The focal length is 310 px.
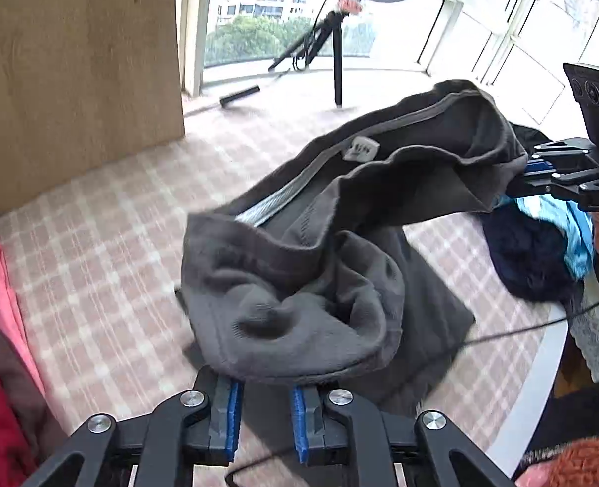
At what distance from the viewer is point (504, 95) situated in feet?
3.941

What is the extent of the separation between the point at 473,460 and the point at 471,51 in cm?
165.3

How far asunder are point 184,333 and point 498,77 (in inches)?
70.18

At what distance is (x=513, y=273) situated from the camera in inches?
15.54

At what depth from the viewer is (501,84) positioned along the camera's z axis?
1191 mm

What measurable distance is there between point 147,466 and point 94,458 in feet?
0.045

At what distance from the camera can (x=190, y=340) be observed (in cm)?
24.9

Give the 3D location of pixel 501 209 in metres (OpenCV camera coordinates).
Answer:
(0.325, -0.056, 0.408)

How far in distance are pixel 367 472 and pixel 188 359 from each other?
0.225 m

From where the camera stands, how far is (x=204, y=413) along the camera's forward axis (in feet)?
0.228

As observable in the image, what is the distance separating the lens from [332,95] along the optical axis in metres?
0.589

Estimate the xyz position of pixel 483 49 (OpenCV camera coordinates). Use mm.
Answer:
(966, -981, 1113)

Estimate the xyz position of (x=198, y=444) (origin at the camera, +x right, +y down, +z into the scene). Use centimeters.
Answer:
(-2.4, 4.9, 6.0)

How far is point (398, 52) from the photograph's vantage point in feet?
2.793

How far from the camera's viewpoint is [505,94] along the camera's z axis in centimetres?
119.9

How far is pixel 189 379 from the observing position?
0.225 m
